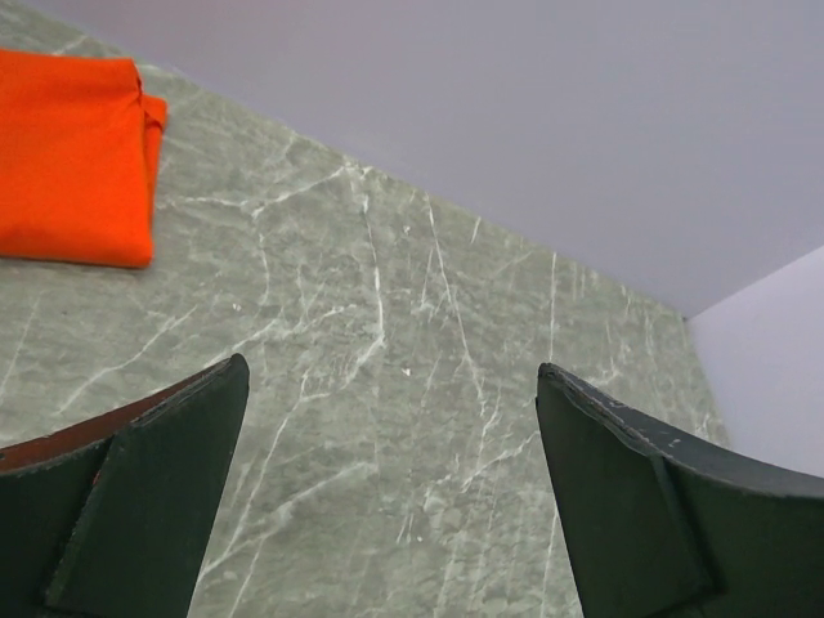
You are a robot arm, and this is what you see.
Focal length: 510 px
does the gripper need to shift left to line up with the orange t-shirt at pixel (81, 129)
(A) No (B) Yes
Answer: B
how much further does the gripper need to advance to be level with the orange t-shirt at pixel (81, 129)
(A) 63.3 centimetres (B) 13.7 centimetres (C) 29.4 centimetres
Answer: C
